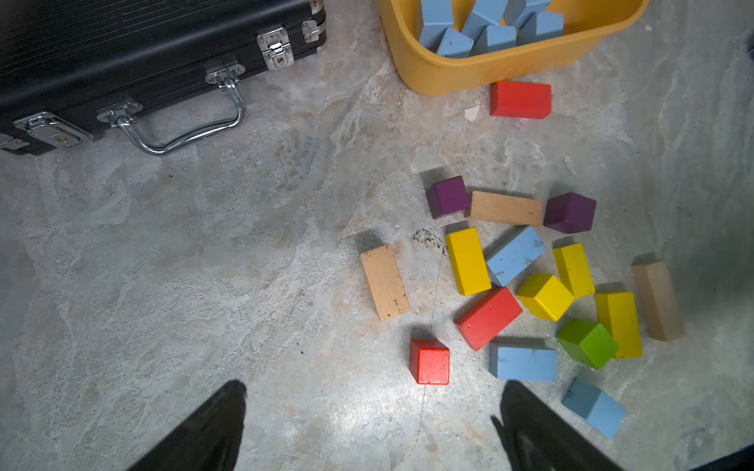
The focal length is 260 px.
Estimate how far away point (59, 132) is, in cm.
21.3
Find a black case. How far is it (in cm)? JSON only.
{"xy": [87, 54], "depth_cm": 20.0}
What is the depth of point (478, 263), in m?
0.262
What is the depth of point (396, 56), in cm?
25.6
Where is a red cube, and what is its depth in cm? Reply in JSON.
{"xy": [496, 311], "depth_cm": 25.9}
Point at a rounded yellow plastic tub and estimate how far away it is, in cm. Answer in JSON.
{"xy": [433, 74], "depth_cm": 24.1}
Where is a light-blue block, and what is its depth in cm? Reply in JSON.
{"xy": [519, 252], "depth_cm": 26.5}
